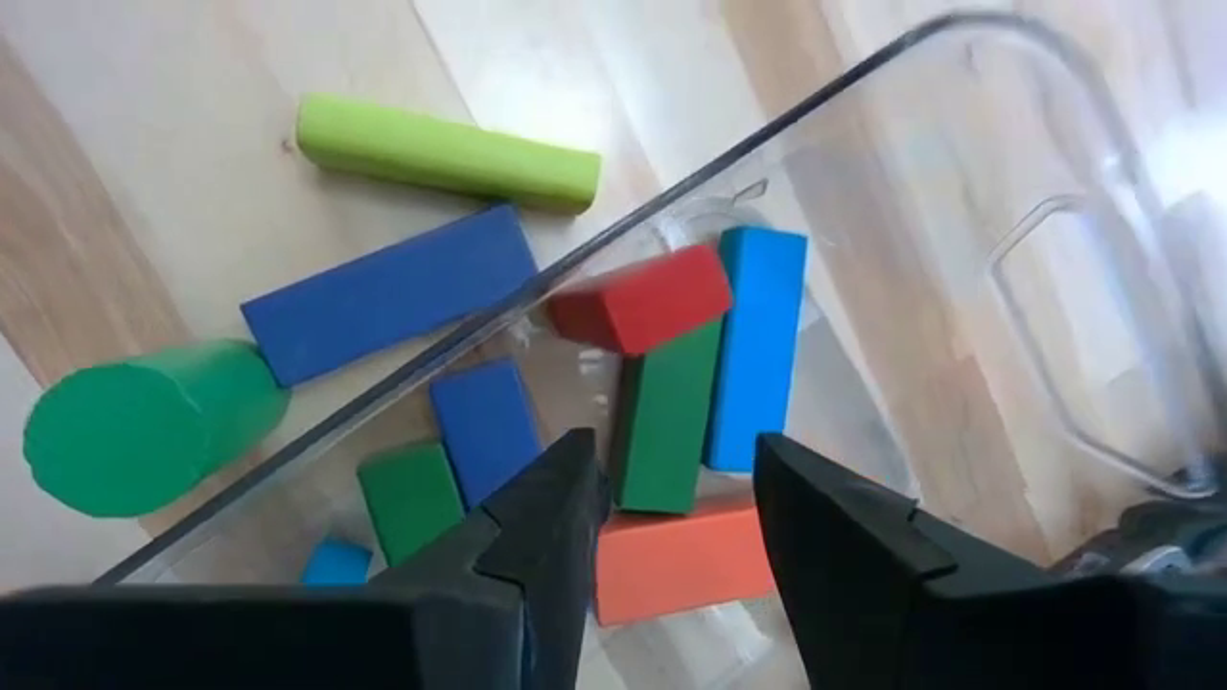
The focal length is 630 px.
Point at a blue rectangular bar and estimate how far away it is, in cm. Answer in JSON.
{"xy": [760, 252], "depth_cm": 18.8}
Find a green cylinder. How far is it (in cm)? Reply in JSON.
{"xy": [150, 418], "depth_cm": 11.5}
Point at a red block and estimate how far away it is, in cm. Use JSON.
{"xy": [633, 307], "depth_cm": 12.5}
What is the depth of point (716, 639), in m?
0.218
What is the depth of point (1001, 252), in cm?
23.5
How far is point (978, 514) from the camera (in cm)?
24.3
